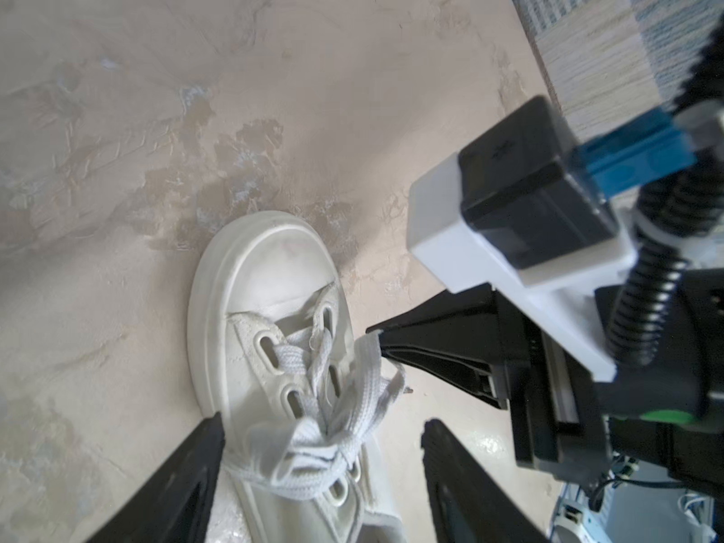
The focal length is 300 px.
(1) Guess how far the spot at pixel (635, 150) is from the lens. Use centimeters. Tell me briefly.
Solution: From the lens, the spot at pixel (635, 150) is about 7.7 centimeters away.
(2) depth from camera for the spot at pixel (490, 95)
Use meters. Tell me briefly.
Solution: The distance from the camera to the spot at pixel (490, 95) is 0.418 meters.
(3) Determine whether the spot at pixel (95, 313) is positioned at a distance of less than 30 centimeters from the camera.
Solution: yes
